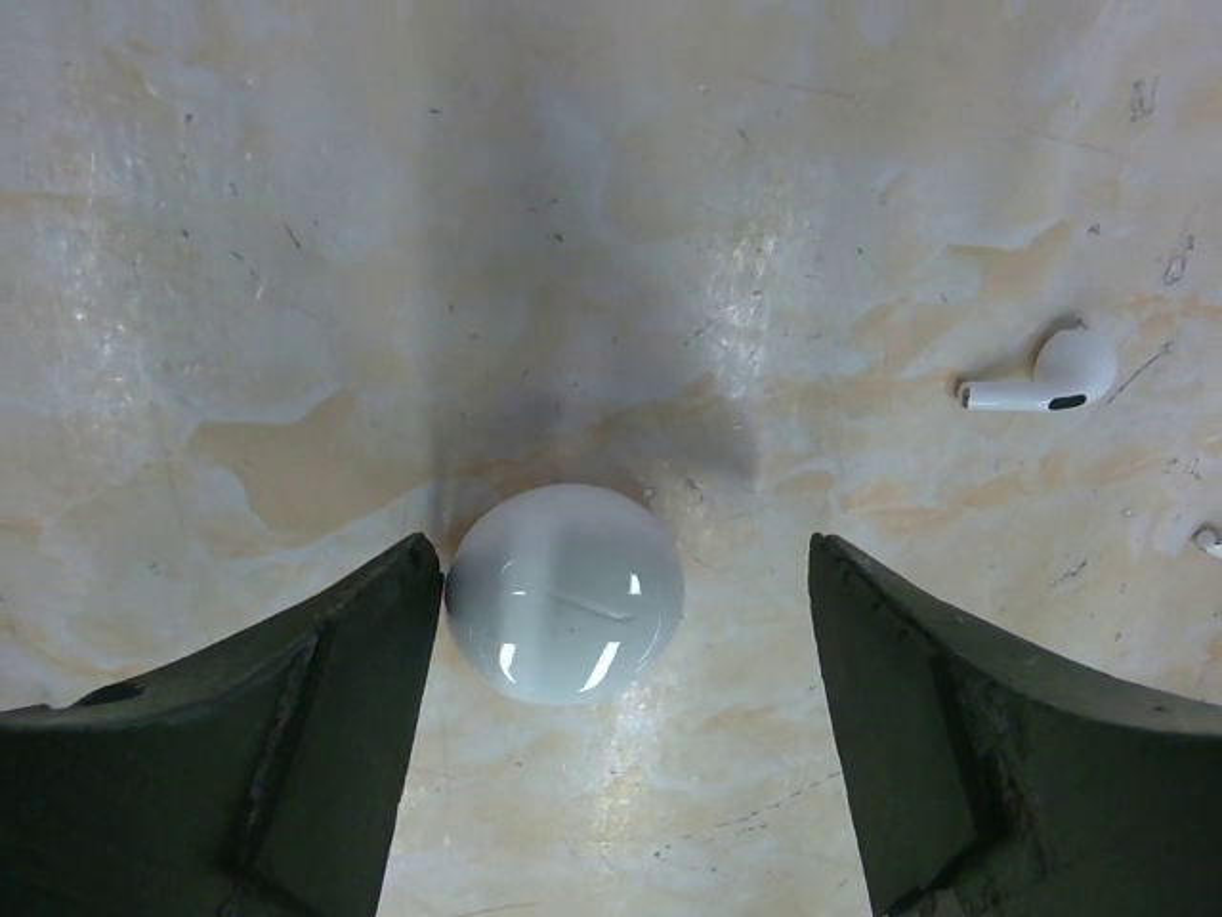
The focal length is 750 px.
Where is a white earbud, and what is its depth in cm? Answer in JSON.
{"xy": [1075, 363], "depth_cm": 15.7}
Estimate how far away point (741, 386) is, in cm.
15.5
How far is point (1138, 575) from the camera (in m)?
0.202
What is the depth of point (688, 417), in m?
0.156
